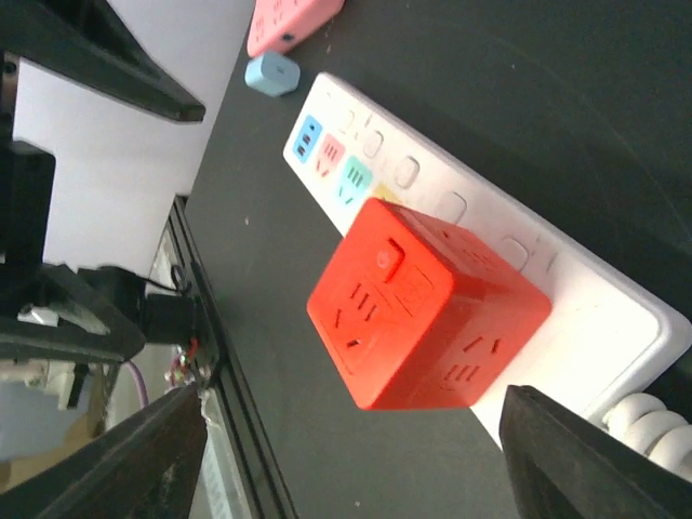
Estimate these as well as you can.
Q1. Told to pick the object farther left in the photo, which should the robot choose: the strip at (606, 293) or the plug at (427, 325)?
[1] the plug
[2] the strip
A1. [1]

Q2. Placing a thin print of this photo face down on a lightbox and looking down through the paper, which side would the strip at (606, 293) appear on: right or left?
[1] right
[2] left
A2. [2]

